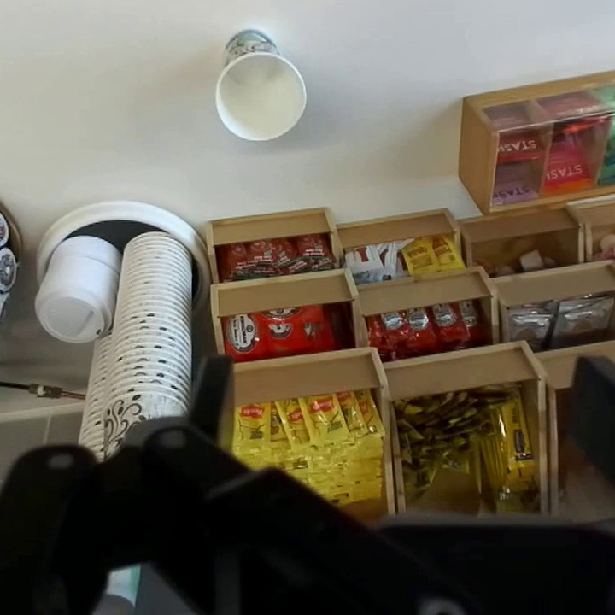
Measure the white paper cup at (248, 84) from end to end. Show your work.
True span ~ 9.1 cm
Edges: (224, 57), (289, 129)
Apparent span = sqrt((289 - 224)**2 + (129 - 57)**2) = 97 px
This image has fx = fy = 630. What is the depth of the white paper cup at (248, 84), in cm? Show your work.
Distance from the camera = focal length * true span / apparent span = 630 * 9.1 / 97 = 59.1 cm
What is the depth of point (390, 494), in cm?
65.5
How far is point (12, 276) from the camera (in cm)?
73.8
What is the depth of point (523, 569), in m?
0.086
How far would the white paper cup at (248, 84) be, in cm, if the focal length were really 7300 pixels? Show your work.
Distance from the camera = focal length * true span / apparent span = 7300 * 9.1 / 97 = 684.8 cm
